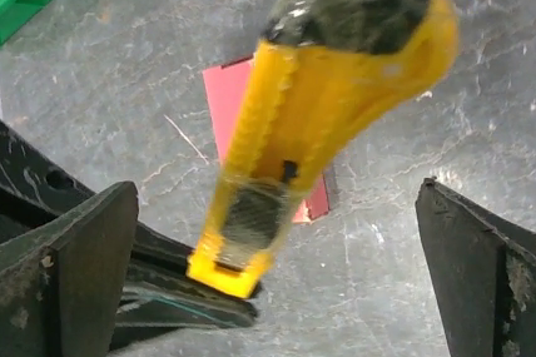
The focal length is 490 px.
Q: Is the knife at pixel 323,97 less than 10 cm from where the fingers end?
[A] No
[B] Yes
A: B
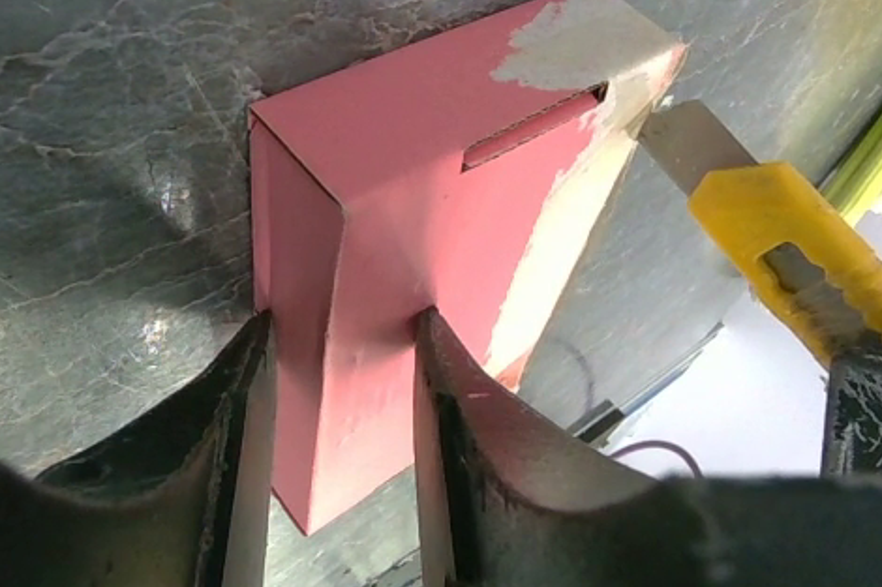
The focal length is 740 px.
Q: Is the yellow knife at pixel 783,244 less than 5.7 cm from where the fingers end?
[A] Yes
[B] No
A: B
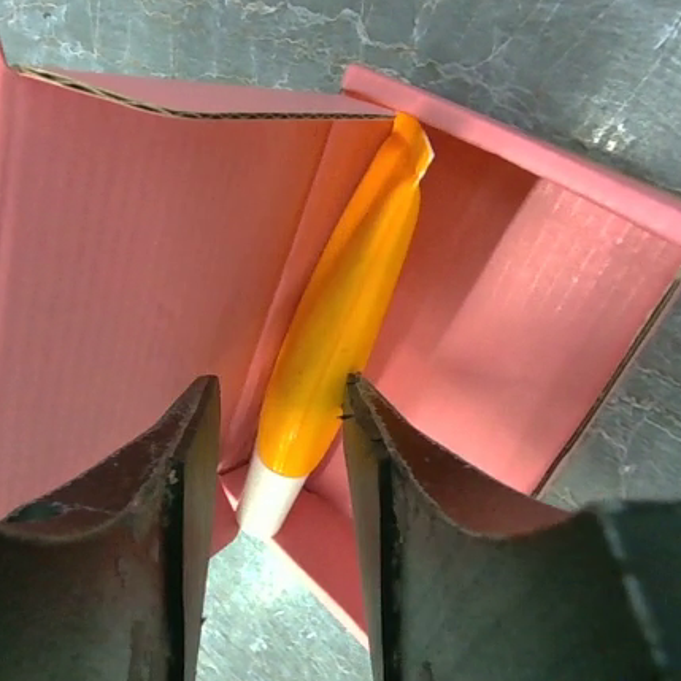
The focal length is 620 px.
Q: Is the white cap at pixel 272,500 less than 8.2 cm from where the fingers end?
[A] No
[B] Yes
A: B
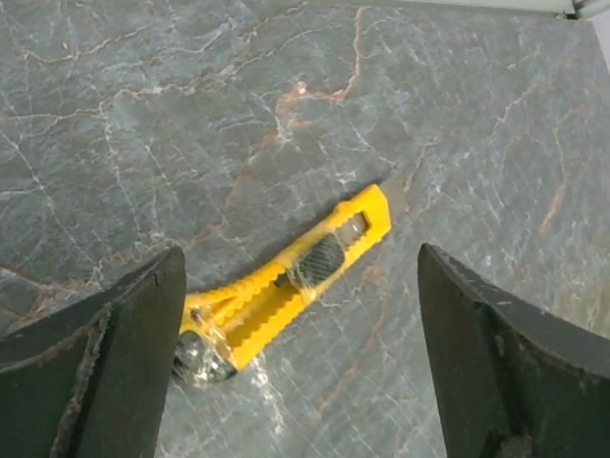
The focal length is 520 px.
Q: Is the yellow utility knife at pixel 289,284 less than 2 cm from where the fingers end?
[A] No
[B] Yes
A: A
